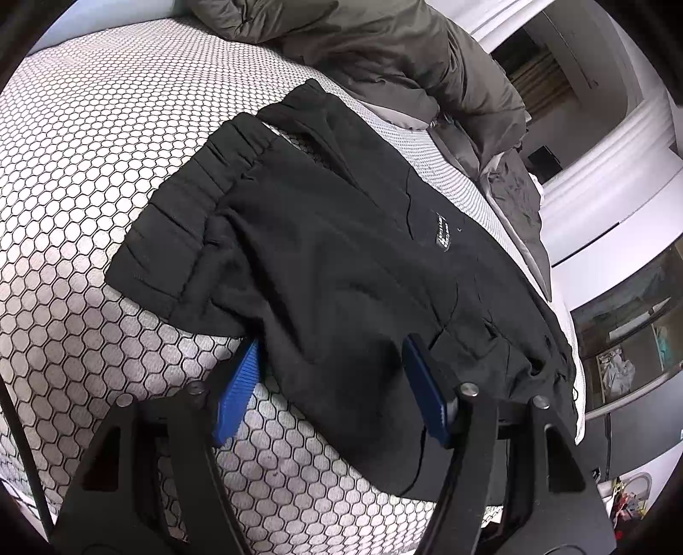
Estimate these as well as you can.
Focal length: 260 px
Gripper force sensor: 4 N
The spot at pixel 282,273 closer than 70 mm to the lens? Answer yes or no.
No.
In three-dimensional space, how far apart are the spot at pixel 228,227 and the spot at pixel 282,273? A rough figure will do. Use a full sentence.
The actual distance between the spot at pixel 228,227 and the spot at pixel 282,273 is close to 44 mm.
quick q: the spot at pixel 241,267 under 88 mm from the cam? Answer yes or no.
No.
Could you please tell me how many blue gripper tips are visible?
There are two blue gripper tips.
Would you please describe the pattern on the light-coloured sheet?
A dark honeycomb of hexagons
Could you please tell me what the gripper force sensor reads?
4 N
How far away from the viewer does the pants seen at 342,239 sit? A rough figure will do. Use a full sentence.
The picture puts the pants seen at 342,239 at a depth of 180 mm.
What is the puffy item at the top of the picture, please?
A bunched-up grey quilt or comforter
